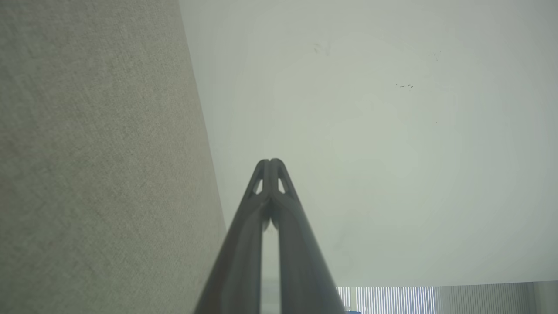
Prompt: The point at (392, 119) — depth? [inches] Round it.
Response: 25

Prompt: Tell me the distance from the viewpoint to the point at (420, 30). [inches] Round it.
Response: 20

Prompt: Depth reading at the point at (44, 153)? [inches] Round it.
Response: 5

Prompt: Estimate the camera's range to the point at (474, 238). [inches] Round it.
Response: 32

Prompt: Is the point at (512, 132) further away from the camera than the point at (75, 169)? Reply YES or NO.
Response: YES

